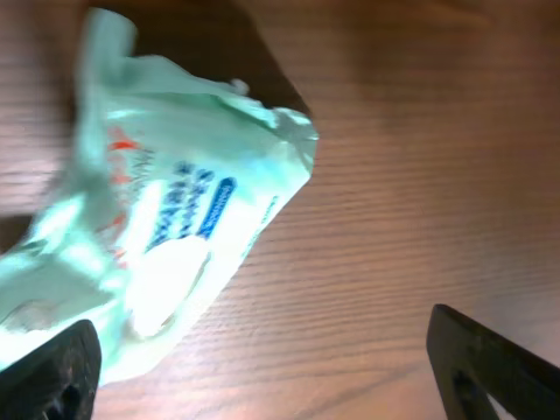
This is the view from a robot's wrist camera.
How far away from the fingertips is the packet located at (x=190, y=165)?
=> About 49 millimeters.
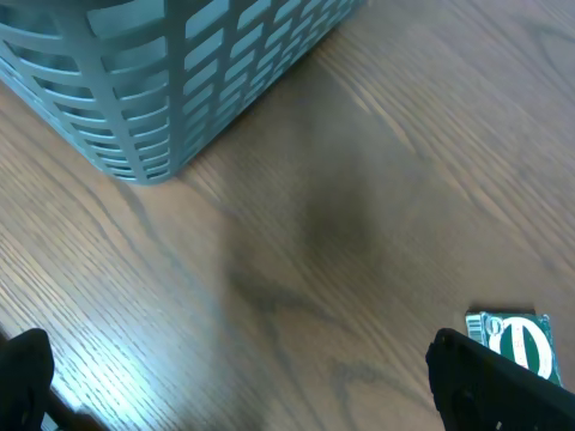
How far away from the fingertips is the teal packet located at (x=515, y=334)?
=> About 339 millimeters.
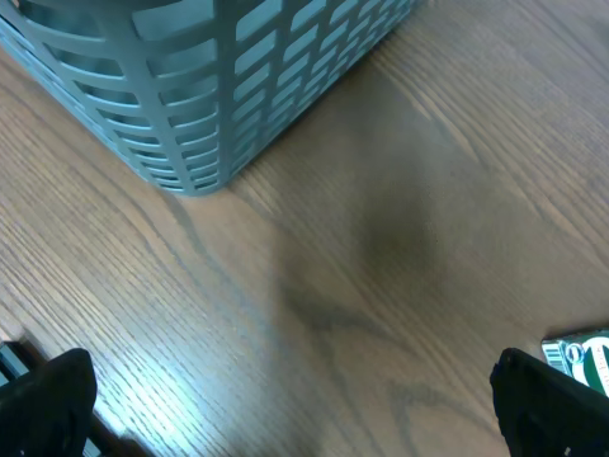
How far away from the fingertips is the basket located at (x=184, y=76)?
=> About 119 millimeters.
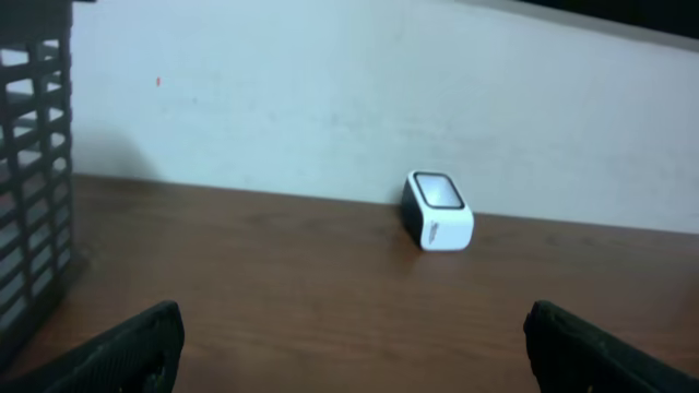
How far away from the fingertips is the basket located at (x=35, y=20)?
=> About 304 millimeters.
